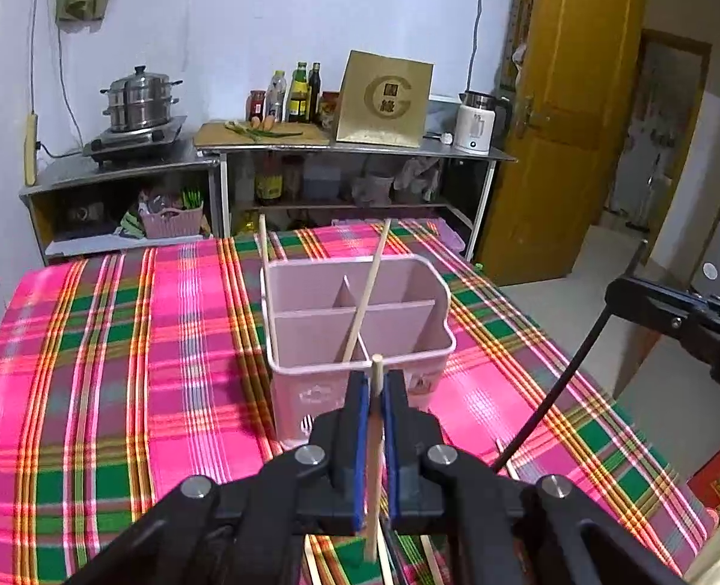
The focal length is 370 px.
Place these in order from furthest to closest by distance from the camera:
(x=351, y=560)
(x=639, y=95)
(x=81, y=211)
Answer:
(x=639, y=95)
(x=81, y=211)
(x=351, y=560)

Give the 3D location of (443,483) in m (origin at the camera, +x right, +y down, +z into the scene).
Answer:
(0.018, 0.042, 0.072)

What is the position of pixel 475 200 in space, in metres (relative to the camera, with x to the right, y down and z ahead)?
(0.497, -0.398, 1.516)

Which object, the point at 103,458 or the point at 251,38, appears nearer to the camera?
the point at 103,458

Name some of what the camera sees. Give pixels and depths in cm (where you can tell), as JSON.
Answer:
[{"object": "table", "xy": [97, 354], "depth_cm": 36.0}, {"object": "pale wooden chopstick", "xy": [376, 450]}]

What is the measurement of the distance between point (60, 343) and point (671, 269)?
349.6 cm

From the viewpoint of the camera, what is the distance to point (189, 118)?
51.27 inches

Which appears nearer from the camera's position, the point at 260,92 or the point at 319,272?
the point at 319,272

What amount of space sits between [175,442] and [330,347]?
17.7cm

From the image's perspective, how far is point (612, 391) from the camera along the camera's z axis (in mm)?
1325

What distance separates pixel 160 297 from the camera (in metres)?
0.460

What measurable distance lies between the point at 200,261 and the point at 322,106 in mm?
1130

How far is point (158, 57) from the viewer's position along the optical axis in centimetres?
110.4

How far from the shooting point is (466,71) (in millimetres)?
1508

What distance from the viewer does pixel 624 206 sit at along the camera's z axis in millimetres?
3091

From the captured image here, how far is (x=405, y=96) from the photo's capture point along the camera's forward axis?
3.582ft

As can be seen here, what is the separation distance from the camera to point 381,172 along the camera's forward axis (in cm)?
161.3

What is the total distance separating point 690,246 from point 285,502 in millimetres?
3278
